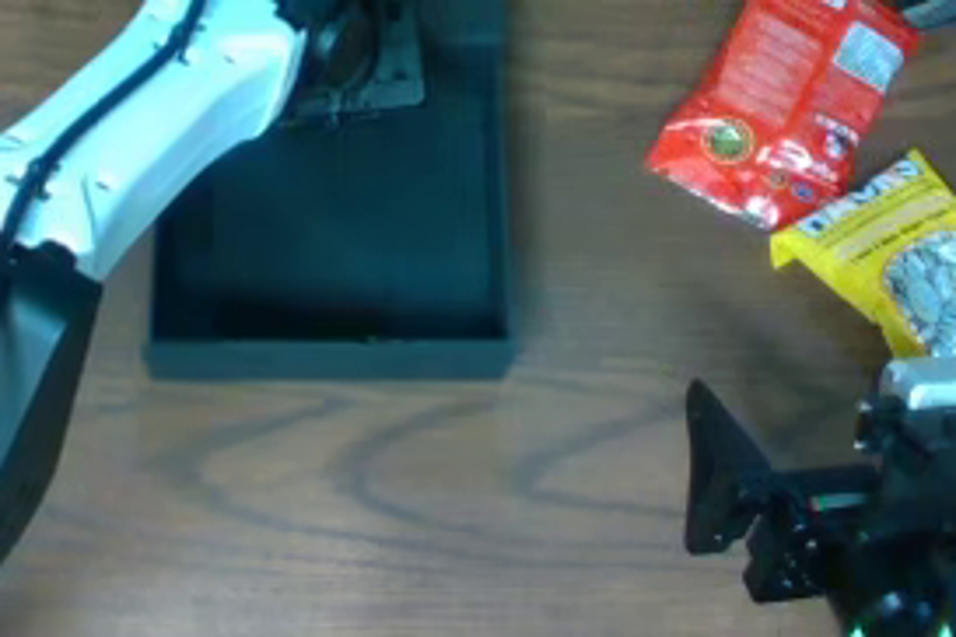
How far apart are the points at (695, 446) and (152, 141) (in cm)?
34.1
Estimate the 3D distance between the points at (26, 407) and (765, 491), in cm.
35.9
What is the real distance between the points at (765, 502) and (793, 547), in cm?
2.2
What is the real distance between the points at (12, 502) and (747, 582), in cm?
36.4
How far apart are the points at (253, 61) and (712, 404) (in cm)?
29.2
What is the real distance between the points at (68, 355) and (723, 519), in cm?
34.3
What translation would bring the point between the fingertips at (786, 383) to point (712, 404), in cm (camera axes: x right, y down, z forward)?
-4.5, 0.6, -3.5
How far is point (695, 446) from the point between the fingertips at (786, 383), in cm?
6.2
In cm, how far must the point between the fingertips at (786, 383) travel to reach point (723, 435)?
7.8
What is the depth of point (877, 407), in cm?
79.0
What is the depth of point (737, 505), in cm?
70.1
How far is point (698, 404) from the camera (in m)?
0.760
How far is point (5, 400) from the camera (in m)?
0.487
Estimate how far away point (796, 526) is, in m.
0.685
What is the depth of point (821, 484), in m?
0.698
